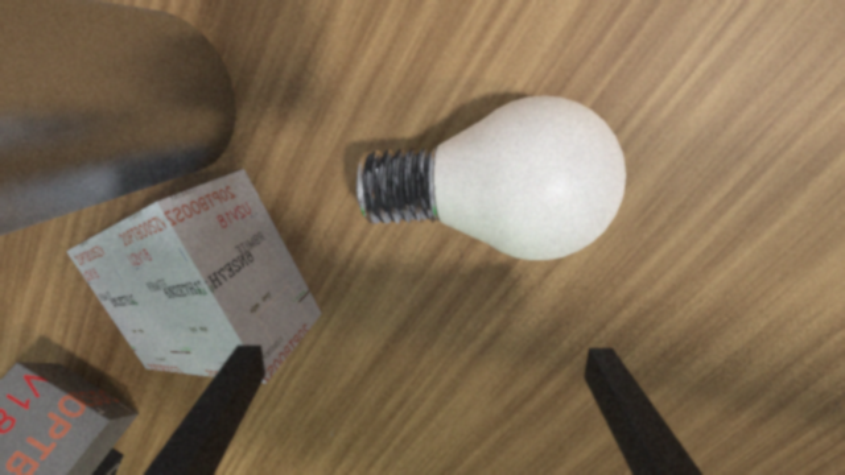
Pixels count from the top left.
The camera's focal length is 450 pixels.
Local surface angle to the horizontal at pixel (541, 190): 6 deg
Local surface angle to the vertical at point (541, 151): 59 deg
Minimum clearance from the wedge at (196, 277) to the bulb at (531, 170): 2.2 inches
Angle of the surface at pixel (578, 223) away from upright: 60 deg
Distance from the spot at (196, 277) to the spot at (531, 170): 4.7 inches
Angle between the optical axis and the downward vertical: 24 deg
